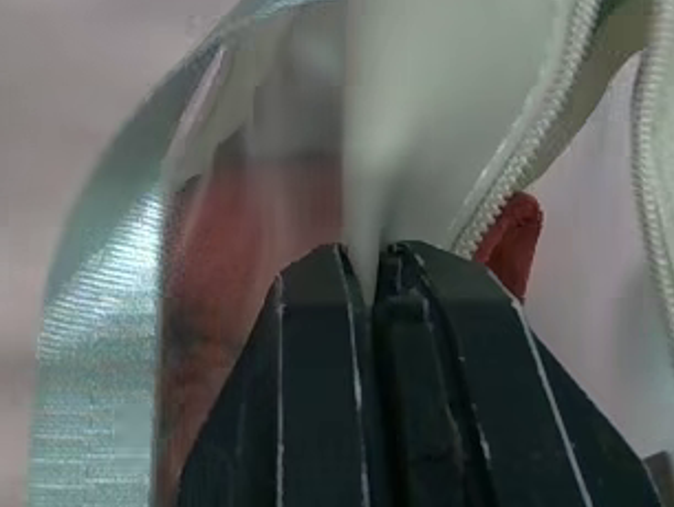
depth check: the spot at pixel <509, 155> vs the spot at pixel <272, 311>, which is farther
The spot at pixel <509, 155>.
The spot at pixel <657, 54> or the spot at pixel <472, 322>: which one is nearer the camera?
The spot at pixel <472, 322>.
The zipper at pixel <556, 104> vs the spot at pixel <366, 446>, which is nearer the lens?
The spot at pixel <366, 446>.
